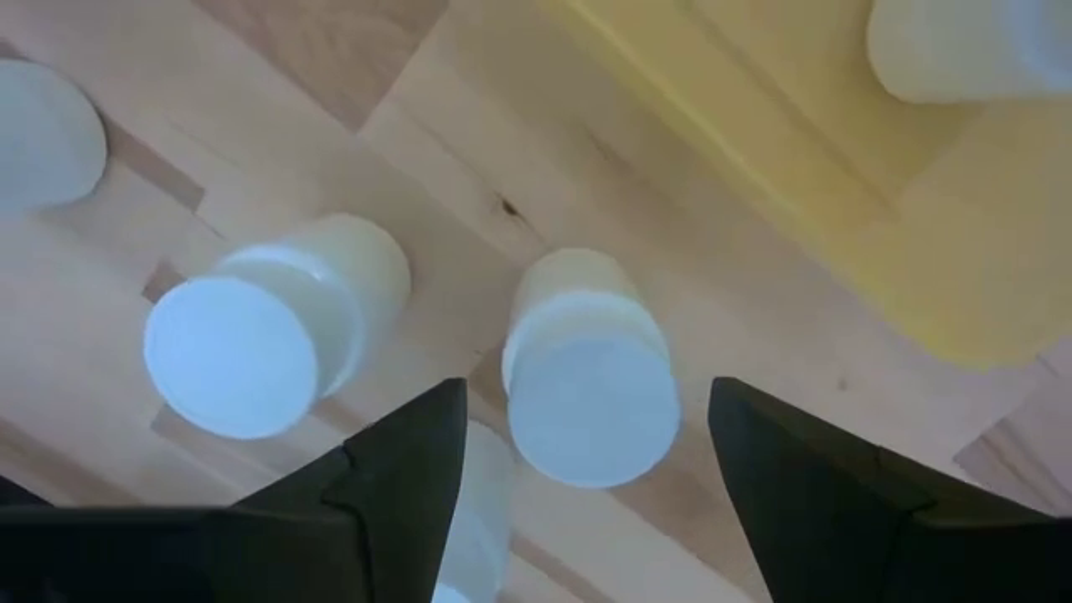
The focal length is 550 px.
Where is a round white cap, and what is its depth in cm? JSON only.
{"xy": [231, 365], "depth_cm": 10.7}
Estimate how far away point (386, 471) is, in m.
0.067
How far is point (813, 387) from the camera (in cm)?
18.3
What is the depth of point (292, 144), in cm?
16.2
